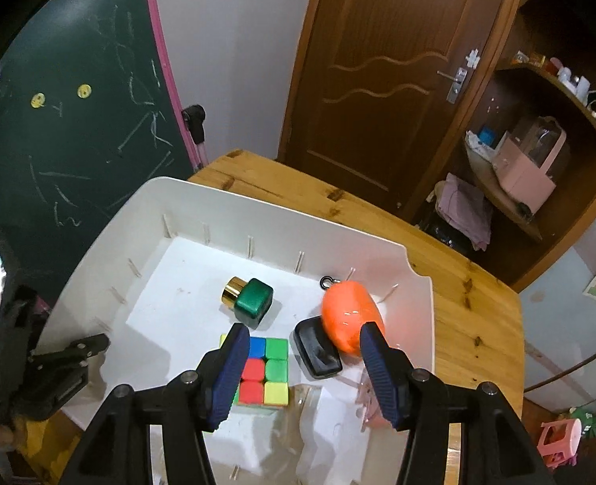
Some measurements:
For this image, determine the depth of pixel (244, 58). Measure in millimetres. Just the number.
778
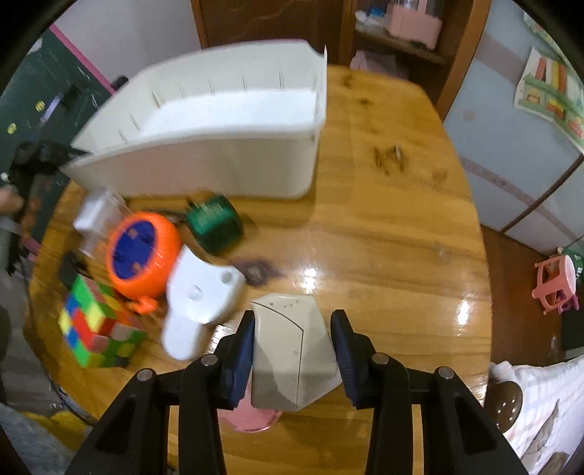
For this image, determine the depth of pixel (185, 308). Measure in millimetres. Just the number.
148
